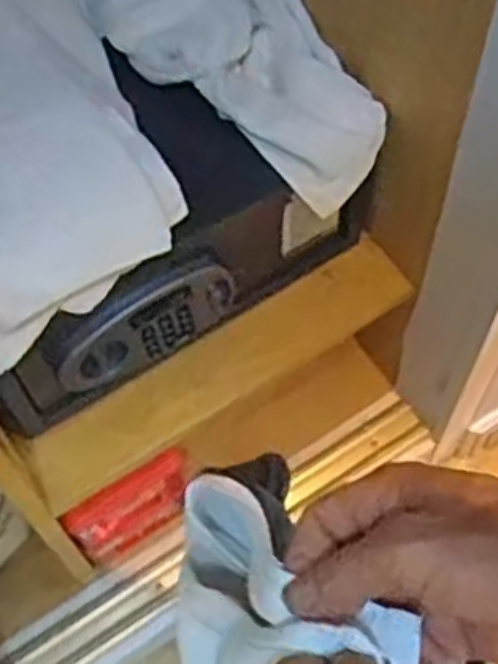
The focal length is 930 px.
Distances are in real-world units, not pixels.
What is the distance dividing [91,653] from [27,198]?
62.6 centimetres

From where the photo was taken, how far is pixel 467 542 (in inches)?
12.33

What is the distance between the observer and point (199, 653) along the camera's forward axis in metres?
0.62

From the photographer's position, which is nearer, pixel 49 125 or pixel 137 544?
pixel 49 125

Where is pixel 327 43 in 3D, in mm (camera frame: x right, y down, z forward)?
(76, -280, 879)

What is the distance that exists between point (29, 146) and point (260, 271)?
0.33 meters

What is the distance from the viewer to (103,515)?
38.86 inches

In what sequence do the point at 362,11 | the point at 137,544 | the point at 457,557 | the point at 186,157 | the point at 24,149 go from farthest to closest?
the point at 137,544, the point at 186,157, the point at 362,11, the point at 24,149, the point at 457,557

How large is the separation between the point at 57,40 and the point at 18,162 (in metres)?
0.20

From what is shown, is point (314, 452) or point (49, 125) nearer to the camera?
point (49, 125)

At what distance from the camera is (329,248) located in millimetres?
999

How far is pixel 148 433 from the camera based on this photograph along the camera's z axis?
96.9cm

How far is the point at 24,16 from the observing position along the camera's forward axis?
0.85 metres

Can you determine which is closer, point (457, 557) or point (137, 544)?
point (457, 557)

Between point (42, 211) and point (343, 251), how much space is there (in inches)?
15.18

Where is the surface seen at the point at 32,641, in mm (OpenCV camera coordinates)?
(-248, 352, 1092)

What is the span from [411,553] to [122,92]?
66.5 centimetres

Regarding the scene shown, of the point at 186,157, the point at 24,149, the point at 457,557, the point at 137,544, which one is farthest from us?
the point at 137,544

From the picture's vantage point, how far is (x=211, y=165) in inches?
36.05

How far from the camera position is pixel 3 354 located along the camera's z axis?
2.425ft

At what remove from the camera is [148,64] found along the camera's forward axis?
33.81 inches

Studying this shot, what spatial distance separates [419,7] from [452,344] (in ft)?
1.33

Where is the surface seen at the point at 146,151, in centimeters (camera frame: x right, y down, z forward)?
(-8.3, -14.8, 74.7)
